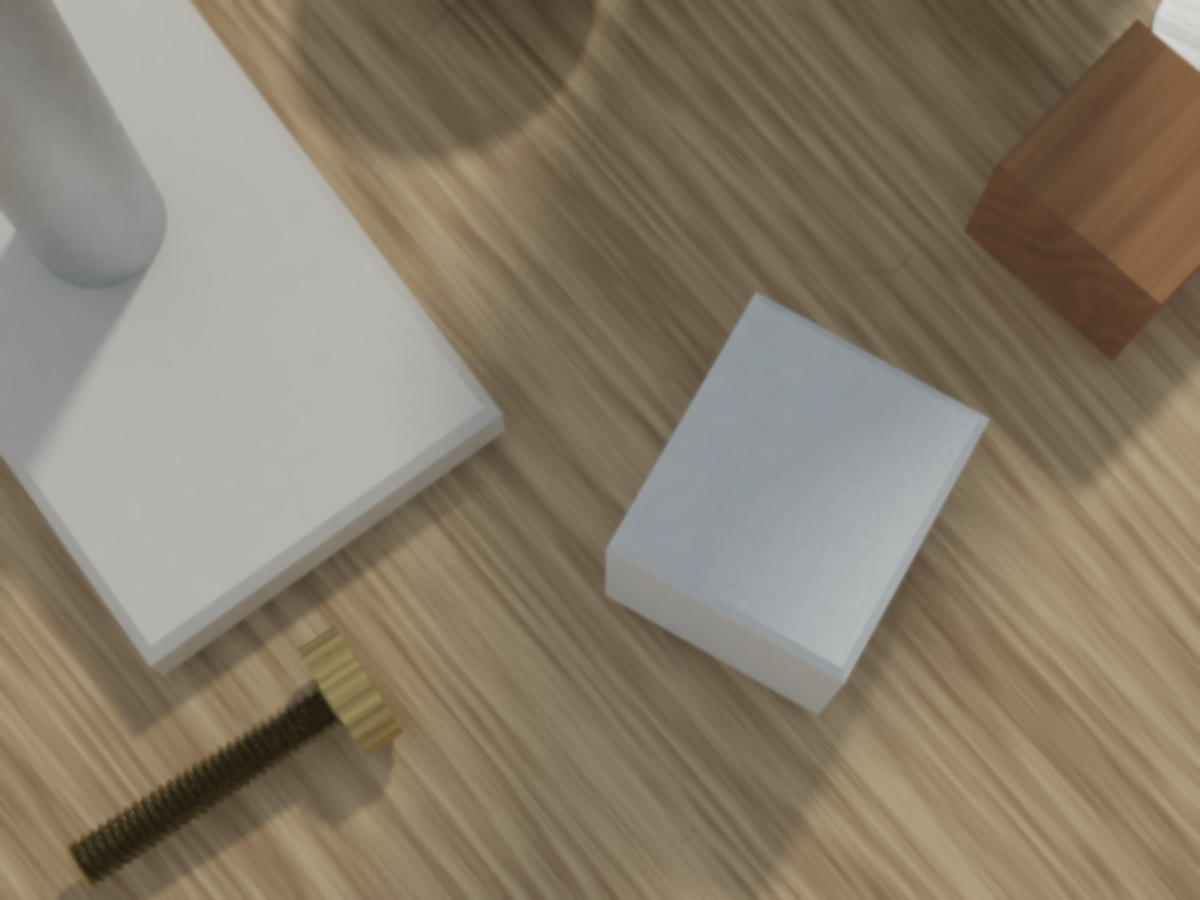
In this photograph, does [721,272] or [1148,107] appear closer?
[1148,107]

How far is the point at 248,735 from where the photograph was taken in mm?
332

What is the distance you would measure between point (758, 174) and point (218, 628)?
0.114 meters

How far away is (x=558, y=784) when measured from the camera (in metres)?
0.343

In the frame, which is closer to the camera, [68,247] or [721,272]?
[68,247]

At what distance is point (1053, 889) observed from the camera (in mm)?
339

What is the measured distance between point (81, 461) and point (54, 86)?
7.6cm

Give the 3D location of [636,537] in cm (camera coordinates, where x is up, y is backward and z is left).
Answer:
(-1.2, -30.9, -0.5)

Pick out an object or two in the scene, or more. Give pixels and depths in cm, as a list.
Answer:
- bolt [244,759]: 33.2 cm

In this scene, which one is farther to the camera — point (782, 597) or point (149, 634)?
point (149, 634)

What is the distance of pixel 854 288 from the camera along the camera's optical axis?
361 mm

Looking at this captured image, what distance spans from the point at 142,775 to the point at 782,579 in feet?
0.350

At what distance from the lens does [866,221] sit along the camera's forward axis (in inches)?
14.31

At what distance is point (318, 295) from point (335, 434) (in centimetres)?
2.2

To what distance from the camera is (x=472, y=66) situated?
0.370 meters

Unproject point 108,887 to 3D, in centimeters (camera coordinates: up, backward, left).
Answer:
(-6.6, -33.9, 7.5)

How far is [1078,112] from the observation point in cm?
33.4

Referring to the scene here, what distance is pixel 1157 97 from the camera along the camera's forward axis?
0.334 m
